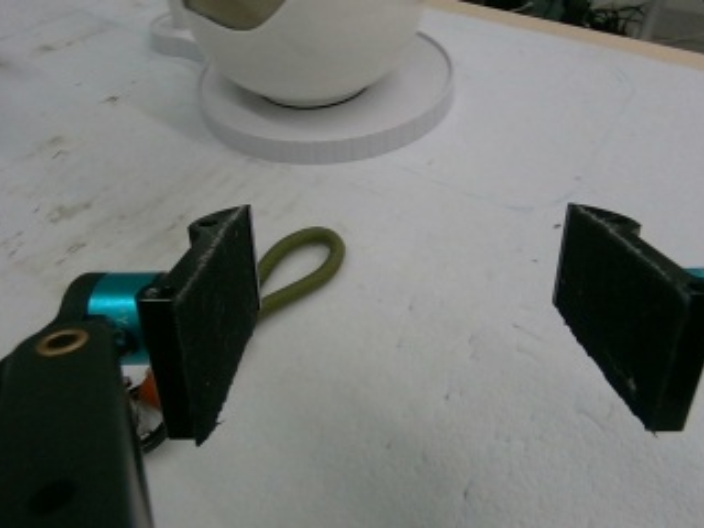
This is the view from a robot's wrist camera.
Query: How much distance separates the camera from the point at x=467, y=269? [inches]
Result: about 8.3in
Query: How much distance separates the camera from the point at x=62, y=210? [inches]
Result: about 10.1in
Query: How much distance separates the camera from the point at x=509, y=491? [inches]
Result: about 5.9in
Query: How much distance separates the camera from the point at x=394, y=240? [inches]
Result: about 8.9in
Query: How much distance separates the camera from the point at x=339, y=379? [inches]
Result: about 7.1in
Query: How much distance separates the camera from the point at x=104, y=326? [inches]
Result: about 2.9in
